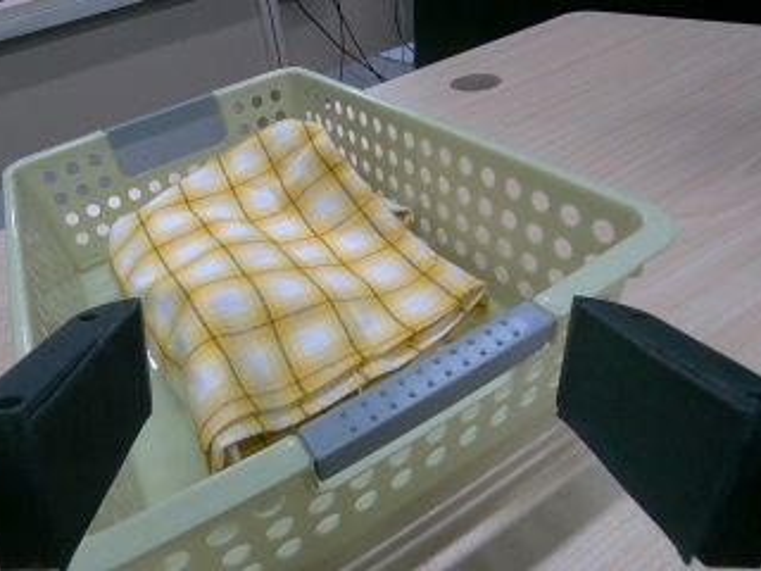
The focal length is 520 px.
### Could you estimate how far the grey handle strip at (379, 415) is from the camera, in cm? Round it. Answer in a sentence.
The grey handle strip at (379, 415) appears at a camera distance of 13 cm.

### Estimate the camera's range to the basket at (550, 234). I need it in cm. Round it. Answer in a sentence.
The basket at (550, 234) has a depth from the camera of 21 cm.

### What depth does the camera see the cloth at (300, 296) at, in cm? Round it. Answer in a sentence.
The cloth at (300, 296) has a depth from the camera of 24 cm.

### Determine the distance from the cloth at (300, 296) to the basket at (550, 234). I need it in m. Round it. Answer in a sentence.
The distance of the cloth at (300, 296) from the basket at (550, 234) is about 0.11 m.

